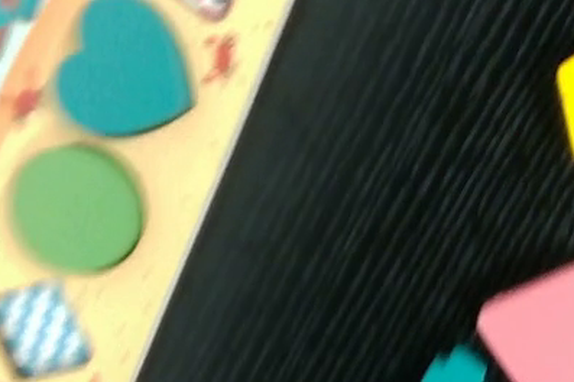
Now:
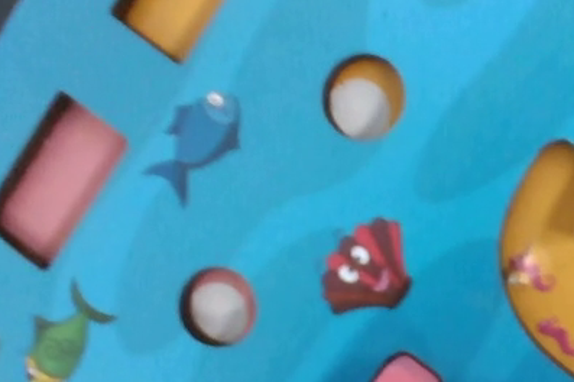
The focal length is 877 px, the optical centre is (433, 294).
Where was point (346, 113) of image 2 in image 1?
out of view
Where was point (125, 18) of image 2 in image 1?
out of view
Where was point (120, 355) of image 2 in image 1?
out of view
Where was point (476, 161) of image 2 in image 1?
out of view
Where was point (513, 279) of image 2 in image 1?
out of view
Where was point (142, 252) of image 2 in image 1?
out of view
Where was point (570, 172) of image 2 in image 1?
out of view
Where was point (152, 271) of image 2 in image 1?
out of view
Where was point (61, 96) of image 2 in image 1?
out of view
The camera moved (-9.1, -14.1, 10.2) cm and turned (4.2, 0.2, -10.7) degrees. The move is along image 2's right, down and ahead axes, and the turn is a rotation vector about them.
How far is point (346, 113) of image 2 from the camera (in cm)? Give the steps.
Match in image 1: out of view, so can't triangulate
Depth ≈ 13.3 cm
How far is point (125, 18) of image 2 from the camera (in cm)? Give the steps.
Match in image 1: out of view, so can't triangulate
Depth ≈ 13.7 cm
